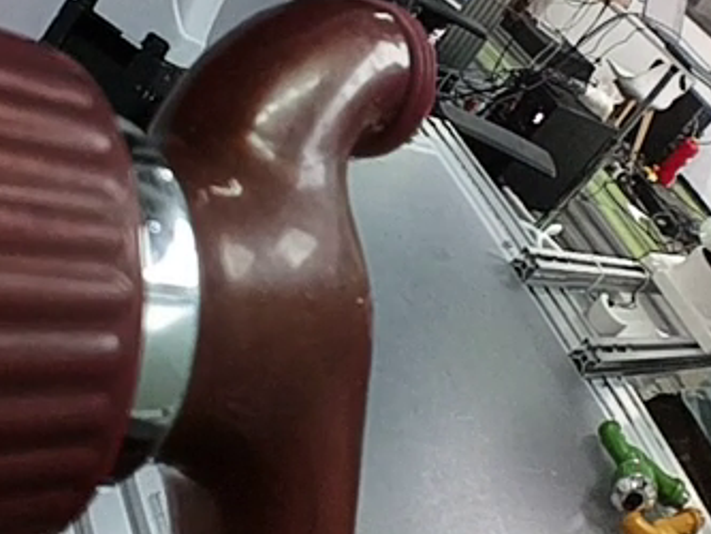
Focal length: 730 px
How far into the scene is the surface at <304, 458>, counting from the camera? In centimetres, please.
around 6.2 cm
What depth does the camera see the surface at <257, 144> at? In centimetres, please.
around 6.1 cm
What's farther from the viewpoint: the surface at <667, 118> or the surface at <464, 127>?
the surface at <667, 118>
Say which is nearer to the lens: the surface at <472, 88> or the surface at <178, 20>.
the surface at <178, 20>
How distant is the surface at <304, 458> from the surface at <457, 201>? In centimetres, please.
around 73.4 cm
Estimate the true distance between the surface at <178, 20> and the surface at <472, 88>. In centimetres, please.
around 290.3 cm
depth from camera for the surface at <457, 201>
In centimetres, please.
around 78.1 cm
Estimate the distance that separates the surface at <257, 144> and the surface at <464, 127>. In centimetres, please.
around 108.8 cm
